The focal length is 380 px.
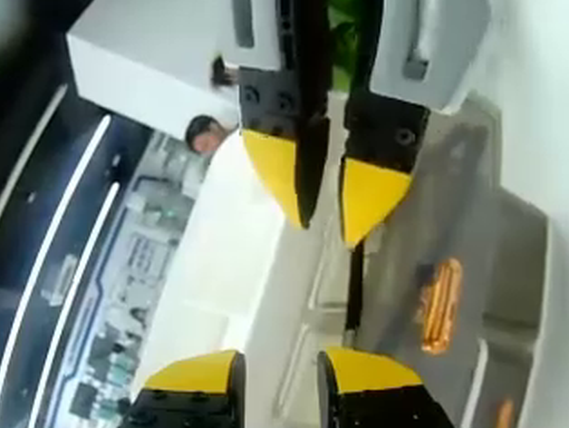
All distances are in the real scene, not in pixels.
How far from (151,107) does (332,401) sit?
3505 mm

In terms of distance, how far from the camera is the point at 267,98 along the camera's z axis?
0.354ft

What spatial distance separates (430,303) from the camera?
0.13 meters

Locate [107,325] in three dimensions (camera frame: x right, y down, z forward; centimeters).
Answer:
(-235.2, 155.5, 466.4)

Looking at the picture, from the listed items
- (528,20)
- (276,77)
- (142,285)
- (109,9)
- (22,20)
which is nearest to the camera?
(276,77)

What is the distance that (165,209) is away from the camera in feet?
16.75

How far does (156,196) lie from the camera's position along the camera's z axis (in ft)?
16.71

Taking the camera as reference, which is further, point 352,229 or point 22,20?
point 22,20

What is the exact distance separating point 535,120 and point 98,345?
540.2cm

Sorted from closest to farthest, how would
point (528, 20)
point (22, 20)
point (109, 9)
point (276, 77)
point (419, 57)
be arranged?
point (419, 57) < point (276, 77) < point (528, 20) < point (22, 20) < point (109, 9)

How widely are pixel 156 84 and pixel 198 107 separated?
40.5cm

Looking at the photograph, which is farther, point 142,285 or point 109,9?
point 142,285

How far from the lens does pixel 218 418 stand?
72mm

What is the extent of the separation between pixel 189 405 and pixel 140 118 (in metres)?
3.75

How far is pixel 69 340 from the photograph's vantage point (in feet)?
14.60

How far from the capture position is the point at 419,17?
75 mm

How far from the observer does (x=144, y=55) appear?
9.009ft

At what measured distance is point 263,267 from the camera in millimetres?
179

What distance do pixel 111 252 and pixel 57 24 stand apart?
3.16 meters

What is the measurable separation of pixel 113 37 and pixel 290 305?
3.26 meters

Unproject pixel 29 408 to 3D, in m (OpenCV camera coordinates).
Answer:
(-3.450, 2.823, 3.968)

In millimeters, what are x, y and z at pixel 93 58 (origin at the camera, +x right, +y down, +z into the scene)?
(-1646, -1291, 2812)

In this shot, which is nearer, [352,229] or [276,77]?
[276,77]
